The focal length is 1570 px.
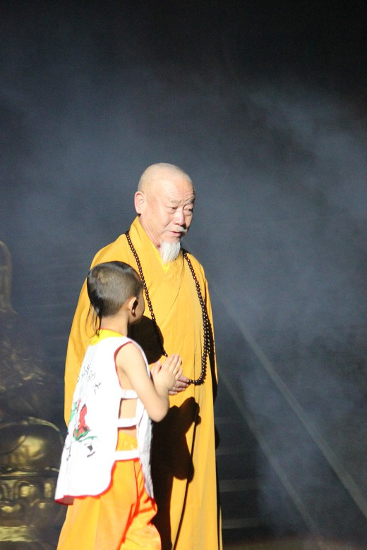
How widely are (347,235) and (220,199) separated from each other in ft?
4.10

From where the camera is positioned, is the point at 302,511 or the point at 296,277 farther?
the point at 296,277

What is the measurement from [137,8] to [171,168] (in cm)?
797

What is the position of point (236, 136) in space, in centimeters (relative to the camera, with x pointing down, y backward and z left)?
(-118, -1340, -45)

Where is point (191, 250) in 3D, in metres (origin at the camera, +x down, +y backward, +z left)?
(-0.21, -13.80, -0.07)

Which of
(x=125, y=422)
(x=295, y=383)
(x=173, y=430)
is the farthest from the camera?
(x=295, y=383)

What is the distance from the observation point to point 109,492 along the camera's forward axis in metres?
4.30

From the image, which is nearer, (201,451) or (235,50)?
(201,451)

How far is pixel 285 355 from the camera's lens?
39.9 ft

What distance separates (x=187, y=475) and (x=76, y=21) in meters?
7.94

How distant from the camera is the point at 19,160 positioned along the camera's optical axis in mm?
12730

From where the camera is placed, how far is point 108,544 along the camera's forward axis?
4.27m

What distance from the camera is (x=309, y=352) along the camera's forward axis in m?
12.2

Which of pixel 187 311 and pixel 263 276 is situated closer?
pixel 187 311

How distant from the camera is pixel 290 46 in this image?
540 inches

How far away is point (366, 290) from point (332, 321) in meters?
0.45

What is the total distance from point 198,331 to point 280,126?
320 inches

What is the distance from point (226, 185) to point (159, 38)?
1399 mm

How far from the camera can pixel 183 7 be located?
1274 cm

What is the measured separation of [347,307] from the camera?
12.5 metres

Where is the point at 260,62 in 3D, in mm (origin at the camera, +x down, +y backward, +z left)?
(-1824, -13464, -663)

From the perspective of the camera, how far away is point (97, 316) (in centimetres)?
460

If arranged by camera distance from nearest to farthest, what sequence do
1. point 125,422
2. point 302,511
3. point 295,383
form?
point 125,422
point 302,511
point 295,383
